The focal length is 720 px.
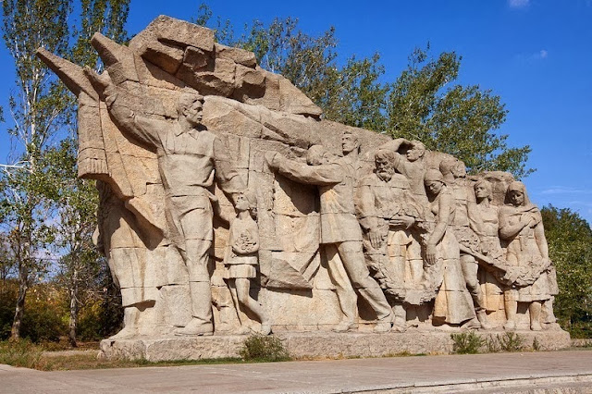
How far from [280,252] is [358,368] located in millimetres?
3247

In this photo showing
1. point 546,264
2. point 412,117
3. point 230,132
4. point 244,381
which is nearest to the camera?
point 244,381

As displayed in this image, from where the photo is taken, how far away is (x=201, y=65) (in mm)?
10805

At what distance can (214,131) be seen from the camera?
424 inches

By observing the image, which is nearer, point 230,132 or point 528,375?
point 528,375

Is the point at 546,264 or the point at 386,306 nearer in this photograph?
the point at 386,306

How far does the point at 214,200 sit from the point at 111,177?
147 centimetres

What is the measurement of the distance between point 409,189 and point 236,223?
3.78 m

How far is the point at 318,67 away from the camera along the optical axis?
2636 cm

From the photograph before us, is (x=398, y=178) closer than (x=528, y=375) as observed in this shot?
No

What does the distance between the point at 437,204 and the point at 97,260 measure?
34.3ft

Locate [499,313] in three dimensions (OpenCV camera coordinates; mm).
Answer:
(3927, 2235, 13766)

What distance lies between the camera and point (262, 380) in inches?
260

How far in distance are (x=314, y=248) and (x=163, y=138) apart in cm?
303

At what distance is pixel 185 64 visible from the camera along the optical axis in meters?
10.7

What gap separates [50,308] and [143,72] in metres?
12.8

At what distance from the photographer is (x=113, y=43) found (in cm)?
1033

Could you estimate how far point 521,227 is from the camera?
1399 centimetres

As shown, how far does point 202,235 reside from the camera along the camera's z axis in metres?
9.87

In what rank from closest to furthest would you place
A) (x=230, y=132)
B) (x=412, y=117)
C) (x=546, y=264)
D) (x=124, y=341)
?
(x=124, y=341), (x=230, y=132), (x=546, y=264), (x=412, y=117)

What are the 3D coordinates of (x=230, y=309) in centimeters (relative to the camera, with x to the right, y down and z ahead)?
(-94, 162, 1033)

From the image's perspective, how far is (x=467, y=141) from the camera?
81.6 ft

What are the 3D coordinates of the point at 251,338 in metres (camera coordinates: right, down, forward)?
(-0.60, 1.90, 9.56)
